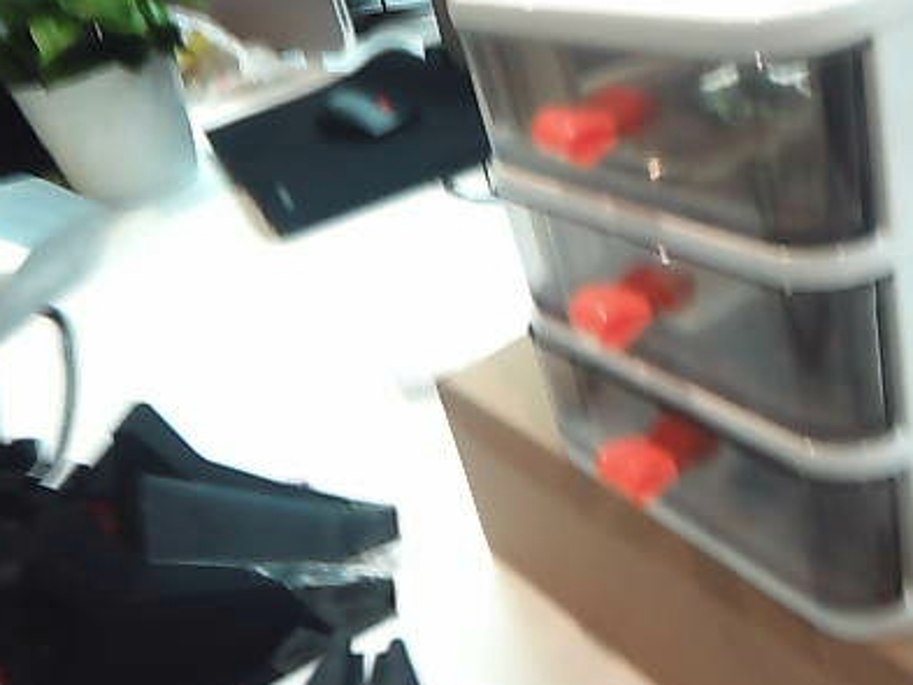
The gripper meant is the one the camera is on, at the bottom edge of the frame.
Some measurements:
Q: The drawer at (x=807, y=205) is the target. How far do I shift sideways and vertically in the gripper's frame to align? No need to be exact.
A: 8 centimetres to the right, 2 centimetres down.
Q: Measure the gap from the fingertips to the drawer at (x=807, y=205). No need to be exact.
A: Roughly 15 centimetres.
